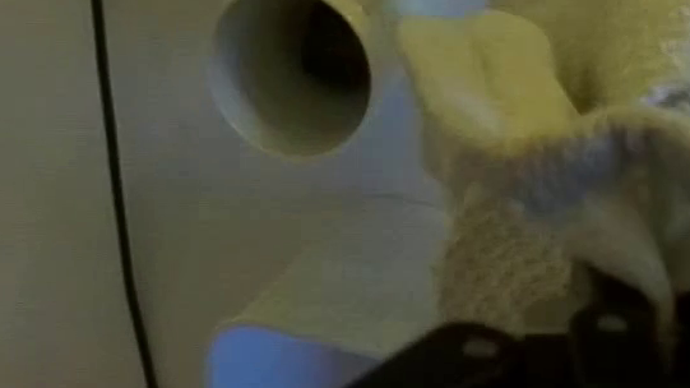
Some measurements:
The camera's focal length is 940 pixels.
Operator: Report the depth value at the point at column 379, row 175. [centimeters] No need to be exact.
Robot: ~55 cm.
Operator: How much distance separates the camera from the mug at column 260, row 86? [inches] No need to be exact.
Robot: ~18 in.
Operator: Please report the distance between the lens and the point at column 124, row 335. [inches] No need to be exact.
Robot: ~27 in.
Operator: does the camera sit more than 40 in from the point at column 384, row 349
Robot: Nope.
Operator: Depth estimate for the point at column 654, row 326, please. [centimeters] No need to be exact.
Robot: ~13 cm.
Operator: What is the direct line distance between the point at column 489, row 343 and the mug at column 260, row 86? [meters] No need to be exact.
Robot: ~0.36 m.
